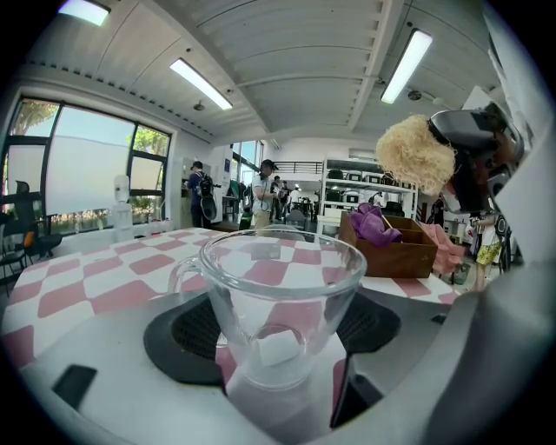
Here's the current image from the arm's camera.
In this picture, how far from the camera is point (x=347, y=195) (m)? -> Roughly 2.43 m from the viewpoint.
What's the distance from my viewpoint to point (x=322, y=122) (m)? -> I'd say 2.51 m.
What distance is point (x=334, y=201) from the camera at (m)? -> It's about 2.44 m away.
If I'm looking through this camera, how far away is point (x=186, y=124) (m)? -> 2.39 m or so.
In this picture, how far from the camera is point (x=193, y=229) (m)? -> I'd say 0.47 m.
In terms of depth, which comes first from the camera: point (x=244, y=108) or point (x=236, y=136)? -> That's point (x=244, y=108).
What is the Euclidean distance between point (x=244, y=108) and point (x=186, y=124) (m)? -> Straight line: 1.60 m.
